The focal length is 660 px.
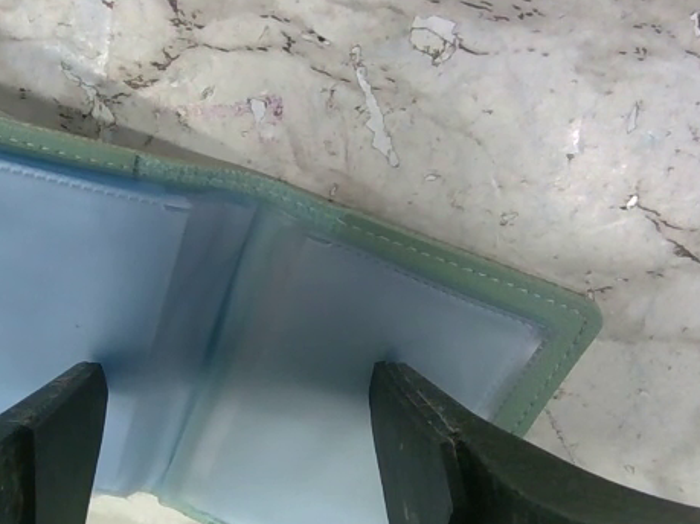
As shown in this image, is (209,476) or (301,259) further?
(209,476)

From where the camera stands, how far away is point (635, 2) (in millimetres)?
116

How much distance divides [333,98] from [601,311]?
0.071 metres

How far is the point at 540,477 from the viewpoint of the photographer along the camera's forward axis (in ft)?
0.276

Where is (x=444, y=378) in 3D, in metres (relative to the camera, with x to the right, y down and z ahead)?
(0.020, 0.026, 0.148)

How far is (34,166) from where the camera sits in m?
0.119

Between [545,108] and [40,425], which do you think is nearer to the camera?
[40,425]

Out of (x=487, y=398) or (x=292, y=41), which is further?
(x=487, y=398)

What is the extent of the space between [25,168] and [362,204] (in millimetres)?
66

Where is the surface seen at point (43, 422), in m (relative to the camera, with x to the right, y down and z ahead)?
(-0.049, 0.026, 0.099)

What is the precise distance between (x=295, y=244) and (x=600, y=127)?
0.200 feet

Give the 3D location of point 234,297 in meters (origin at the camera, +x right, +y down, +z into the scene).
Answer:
(-0.026, 0.008, 0.145)

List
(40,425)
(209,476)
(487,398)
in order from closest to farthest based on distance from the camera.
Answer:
1. (40,425)
2. (487,398)
3. (209,476)

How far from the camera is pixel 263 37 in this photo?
0.124m

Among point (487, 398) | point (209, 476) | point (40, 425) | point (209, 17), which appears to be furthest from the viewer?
point (209, 476)

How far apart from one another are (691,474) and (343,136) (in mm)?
113

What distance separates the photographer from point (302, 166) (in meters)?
0.135

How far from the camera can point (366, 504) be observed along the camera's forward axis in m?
0.164

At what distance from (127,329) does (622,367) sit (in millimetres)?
108

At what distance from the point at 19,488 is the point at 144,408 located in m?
0.065

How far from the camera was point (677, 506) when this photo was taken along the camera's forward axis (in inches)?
2.88

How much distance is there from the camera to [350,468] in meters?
0.161

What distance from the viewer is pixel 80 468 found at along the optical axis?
11.8cm
